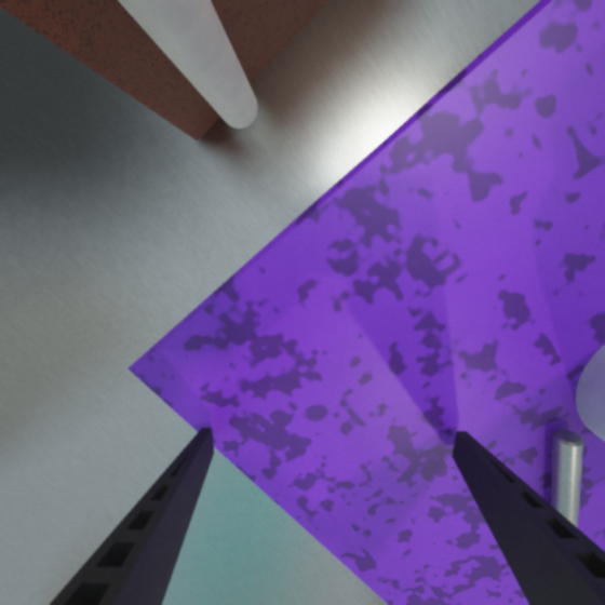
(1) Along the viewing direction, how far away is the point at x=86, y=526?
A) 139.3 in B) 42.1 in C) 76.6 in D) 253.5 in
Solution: B
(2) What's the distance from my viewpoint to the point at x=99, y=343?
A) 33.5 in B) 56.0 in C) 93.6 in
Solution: A
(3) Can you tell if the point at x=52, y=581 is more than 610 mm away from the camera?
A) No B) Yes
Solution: B
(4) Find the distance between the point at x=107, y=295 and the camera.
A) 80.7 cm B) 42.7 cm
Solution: A
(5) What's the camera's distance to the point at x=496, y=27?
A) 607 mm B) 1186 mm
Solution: A
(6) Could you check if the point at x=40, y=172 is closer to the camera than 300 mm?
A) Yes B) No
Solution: B
